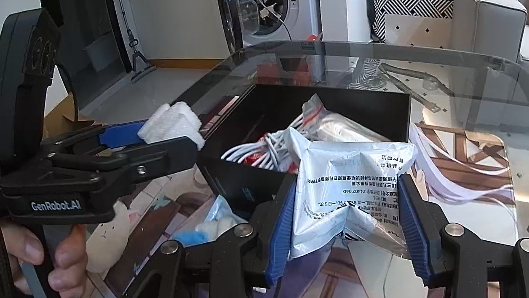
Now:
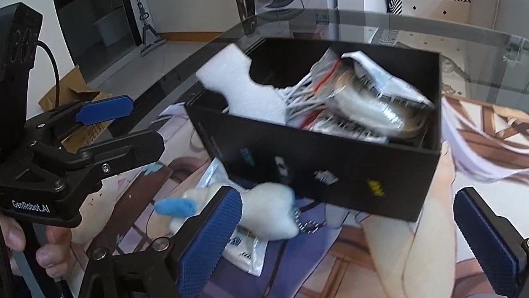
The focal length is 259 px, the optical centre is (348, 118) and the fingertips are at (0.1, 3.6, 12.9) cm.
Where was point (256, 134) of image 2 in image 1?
[253, 176]
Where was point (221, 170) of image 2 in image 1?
[226, 206]
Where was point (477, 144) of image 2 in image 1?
[449, 170]
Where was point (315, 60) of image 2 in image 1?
[302, 102]
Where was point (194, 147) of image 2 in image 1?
[198, 183]
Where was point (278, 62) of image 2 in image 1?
[268, 103]
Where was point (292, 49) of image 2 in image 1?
[281, 93]
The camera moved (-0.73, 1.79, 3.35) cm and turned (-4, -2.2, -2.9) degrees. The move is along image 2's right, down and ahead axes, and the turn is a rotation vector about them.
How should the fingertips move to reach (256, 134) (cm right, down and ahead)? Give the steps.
Same point in image 1: (253, 176)
Lens distortion: too large to triangulate
Depth by eye ≈ 15.5 cm
Right of the camera ≈ -5.8 cm
Down from the camera ≈ 1.0 cm
From the fingertips = (right, down, depth) − fingertips = (-5.8, 1.0, 15.5) − (0.1, 3.6, 12.9) = (-5.9, -2.6, 2.6) cm
Between the fingers? no
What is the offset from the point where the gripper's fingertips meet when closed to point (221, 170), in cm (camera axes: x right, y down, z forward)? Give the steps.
Same point in image 1: (226, 206)
Lens distortion: too large to triangulate
Depth by eye ≈ 18.9 cm
Right of the camera ≈ -10.3 cm
Down from the camera ≈ 4.3 cm
From the fingertips = (right, down, depth) − fingertips = (-10.3, 4.3, 18.9) − (0.1, 3.6, 12.9) = (-10.4, 0.7, 6.0) cm
Between the fingers? no
